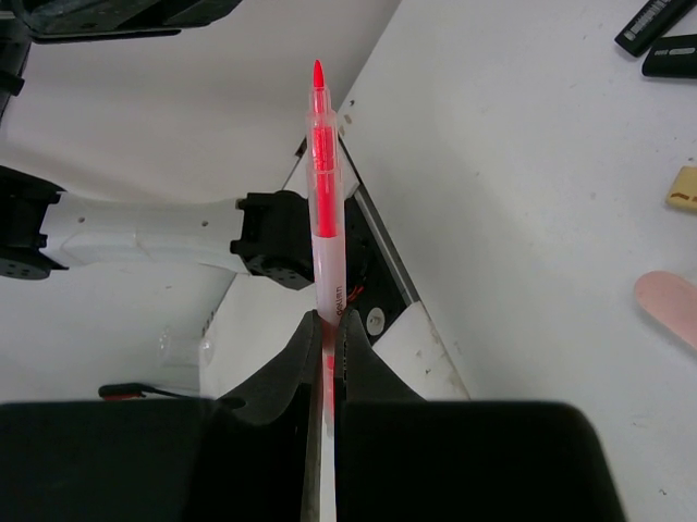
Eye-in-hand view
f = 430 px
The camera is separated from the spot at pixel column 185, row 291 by 92.2 cm.
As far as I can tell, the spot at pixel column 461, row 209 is 39.2 cm from the camera.
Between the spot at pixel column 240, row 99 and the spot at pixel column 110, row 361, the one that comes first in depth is the spot at pixel column 240, row 99.
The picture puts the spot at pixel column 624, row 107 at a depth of 28.4 cm.
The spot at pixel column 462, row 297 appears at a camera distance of 36.7 cm.
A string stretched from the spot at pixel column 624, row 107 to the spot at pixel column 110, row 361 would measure 110.6 cm.
